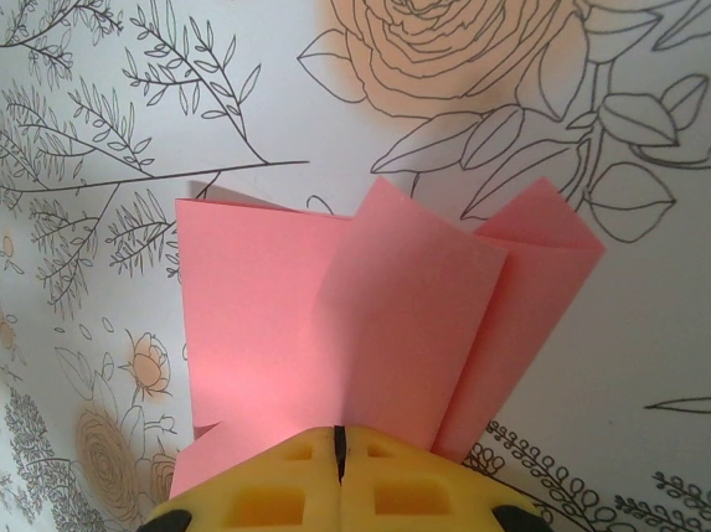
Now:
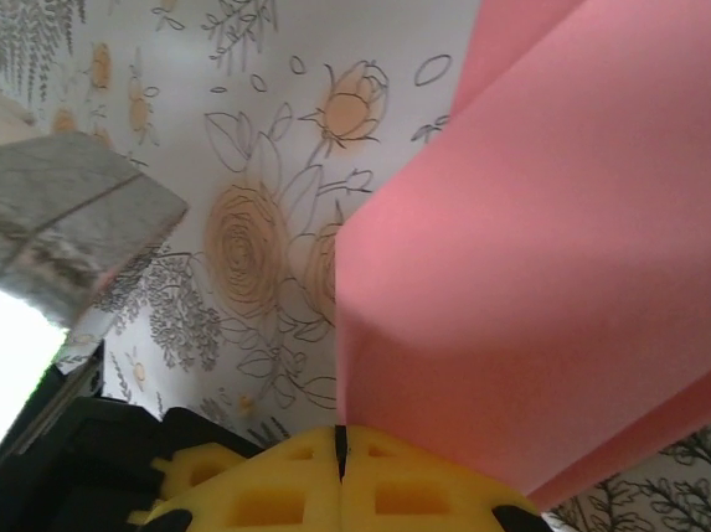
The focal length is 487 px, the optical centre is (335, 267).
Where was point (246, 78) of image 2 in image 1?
[76, 326]
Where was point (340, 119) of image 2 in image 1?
[144, 373]
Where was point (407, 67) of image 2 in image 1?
[175, 344]
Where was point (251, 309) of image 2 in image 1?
[122, 514]
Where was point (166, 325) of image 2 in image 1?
[66, 519]
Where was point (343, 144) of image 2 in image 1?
[150, 393]
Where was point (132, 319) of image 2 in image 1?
[38, 511]
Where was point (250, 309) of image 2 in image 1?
[121, 513]
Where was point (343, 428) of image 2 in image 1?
on the gripper
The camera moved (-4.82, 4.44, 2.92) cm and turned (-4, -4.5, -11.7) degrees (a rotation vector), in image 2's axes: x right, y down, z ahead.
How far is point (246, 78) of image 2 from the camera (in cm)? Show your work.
Same point in image 1: (76, 326)
Lens distortion: small
With the camera's turn undone = (76, 326) rotated by (4, 4.5, 11.7) degrees = (121, 243)
Shift in y = 243 - 78 = 165 px
Pixels from centre = 243 - 267 = -24 px
Depth = (focal length * move down - pixels from centre * move ahead) / shift = (487 * 4.44 - (-24) * 2.92) / 165 = (2162.28 - (-70.08)) / 165 = 2232.36 / 165 = 13.5 cm
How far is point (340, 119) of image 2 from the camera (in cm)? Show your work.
Same point in image 1: (144, 373)
Lens distortion: small
With the camera's turn undone = (144, 373) rotated by (4, 4.5, 11.7) degrees = (175, 300)
Shift in y = 300 - 119 = 181 px
Pixels from centre = 300 - 267 = 33 px
Depth = (focal length * move down - pixels from centre * move ahead) / shift = (487 * 4.44 - 33 * 2.92) / 181 = (2162.28 - 96.36) / 181 = 2065.92 / 181 = 11.4 cm
